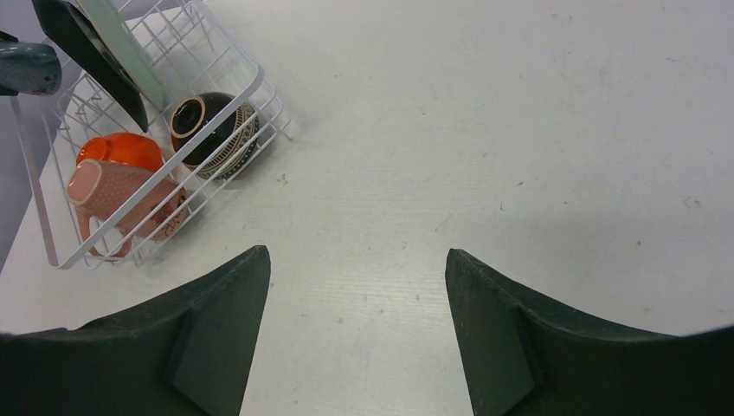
What advance is still needed to bring the fingertips level with the pink mug near 106,182? No need to be exact.

About 188 mm, forward only.

How much left-right adjustment before the fingers are lined up with the pink mug near 106,182? No need to be exact.

Approximately 266 mm to the left.

